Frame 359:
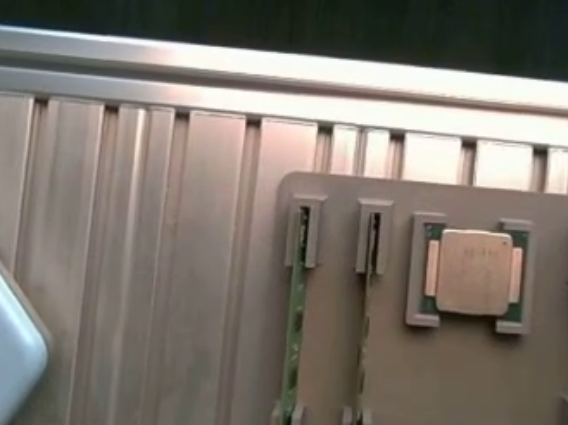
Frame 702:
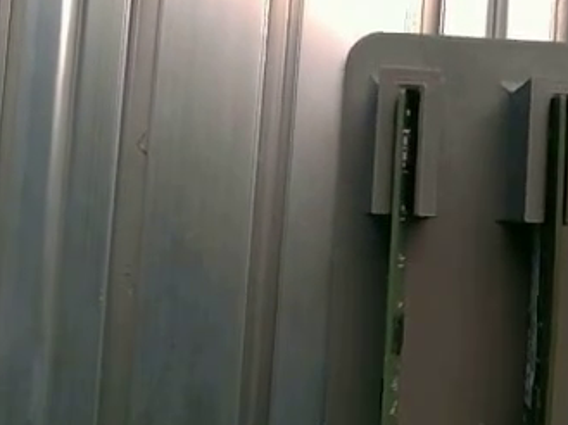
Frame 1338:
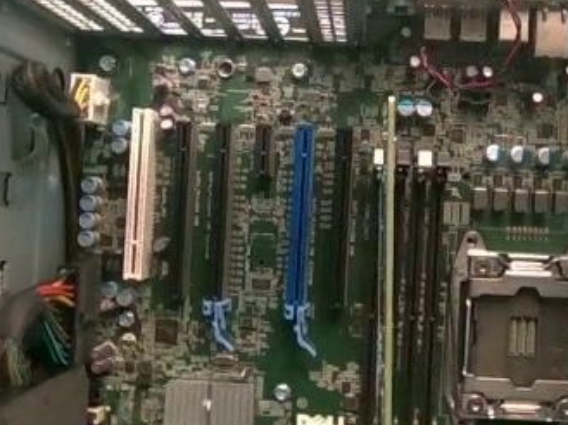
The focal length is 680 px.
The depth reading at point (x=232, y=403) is 13.8 inches.
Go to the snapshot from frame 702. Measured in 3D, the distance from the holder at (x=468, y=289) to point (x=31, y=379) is 4.9 inches.
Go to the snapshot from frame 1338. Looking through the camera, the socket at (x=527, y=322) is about 13.3 inches away.
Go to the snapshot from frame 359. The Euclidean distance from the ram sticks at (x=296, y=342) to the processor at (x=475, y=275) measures 3.9 inches.
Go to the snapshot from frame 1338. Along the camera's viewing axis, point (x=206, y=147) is 14.1 inches out.
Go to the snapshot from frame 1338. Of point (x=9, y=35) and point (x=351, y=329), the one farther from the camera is point (x=351, y=329).
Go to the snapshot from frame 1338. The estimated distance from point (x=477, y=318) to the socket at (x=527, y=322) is 1.0 inches.
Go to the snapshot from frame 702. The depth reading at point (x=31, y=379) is 7.9 inches.
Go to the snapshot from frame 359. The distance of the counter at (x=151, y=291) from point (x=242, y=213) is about 2.6 inches.
